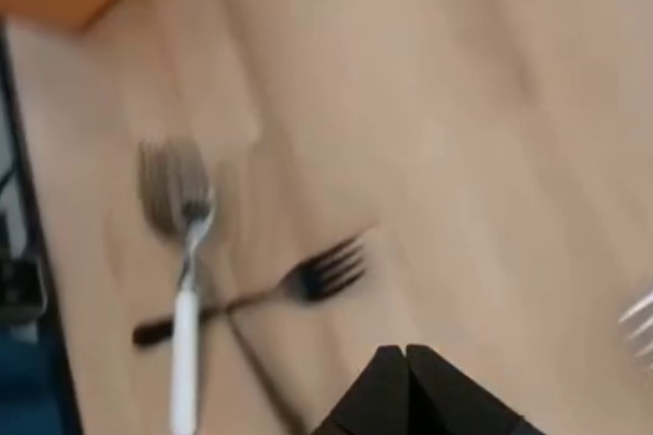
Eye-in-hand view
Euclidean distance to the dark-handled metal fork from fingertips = 0.187m.
